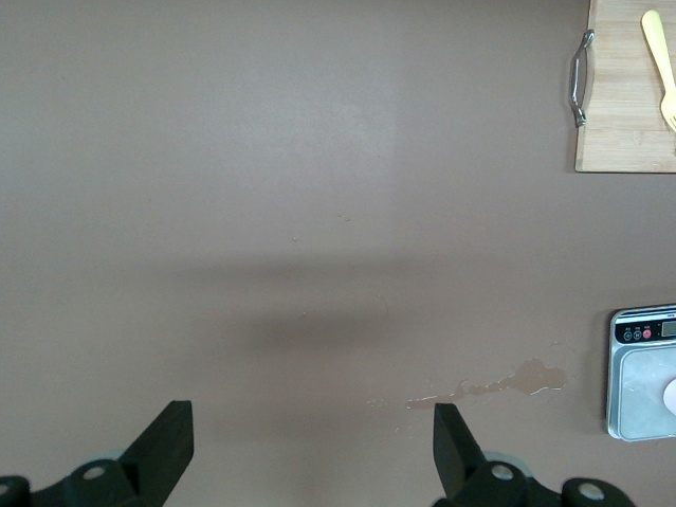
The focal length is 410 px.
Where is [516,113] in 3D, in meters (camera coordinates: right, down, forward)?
(0.237, -0.185, 0.540)

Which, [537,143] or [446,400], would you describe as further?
[446,400]

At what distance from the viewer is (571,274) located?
58.3cm

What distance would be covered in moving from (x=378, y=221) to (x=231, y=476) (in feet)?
1.425

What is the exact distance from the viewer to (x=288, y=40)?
50.8 cm

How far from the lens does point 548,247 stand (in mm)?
574

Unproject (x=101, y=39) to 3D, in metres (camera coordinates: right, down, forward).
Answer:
(-0.286, -0.258, 0.494)

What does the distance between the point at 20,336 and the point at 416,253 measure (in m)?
0.547

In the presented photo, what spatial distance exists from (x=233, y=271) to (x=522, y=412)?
1.568 ft

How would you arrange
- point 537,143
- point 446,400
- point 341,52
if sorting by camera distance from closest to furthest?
point 341,52, point 537,143, point 446,400

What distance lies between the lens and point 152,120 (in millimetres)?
513

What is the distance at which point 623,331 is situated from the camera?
0.580 meters

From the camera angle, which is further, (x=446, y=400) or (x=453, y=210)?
(x=446, y=400)

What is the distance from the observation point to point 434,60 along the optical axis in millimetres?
522

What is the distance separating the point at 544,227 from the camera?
1.865 ft

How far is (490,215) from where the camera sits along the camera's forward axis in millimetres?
561

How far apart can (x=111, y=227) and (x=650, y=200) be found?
73.7cm

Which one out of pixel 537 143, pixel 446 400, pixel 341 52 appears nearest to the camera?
pixel 341 52

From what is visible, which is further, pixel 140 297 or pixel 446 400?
pixel 446 400

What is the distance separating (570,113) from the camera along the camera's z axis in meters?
0.544

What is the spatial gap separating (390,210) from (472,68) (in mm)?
209

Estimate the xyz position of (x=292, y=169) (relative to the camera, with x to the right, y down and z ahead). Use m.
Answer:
(-0.059, -0.108, 0.534)

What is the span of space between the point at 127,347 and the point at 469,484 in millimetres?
566
